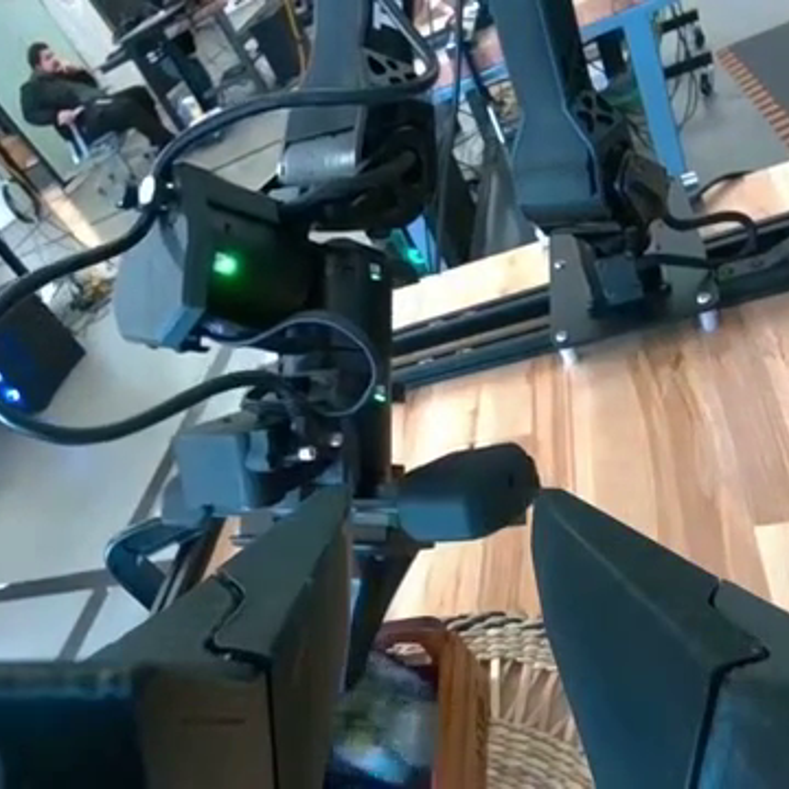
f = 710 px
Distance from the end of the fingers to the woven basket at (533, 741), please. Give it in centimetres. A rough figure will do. Approximately 31 centimetres
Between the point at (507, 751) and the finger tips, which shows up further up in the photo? The finger tips
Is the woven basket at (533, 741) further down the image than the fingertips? Yes
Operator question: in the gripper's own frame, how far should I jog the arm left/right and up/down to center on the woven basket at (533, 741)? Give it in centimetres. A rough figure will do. Right 6 centimetres; down 24 centimetres
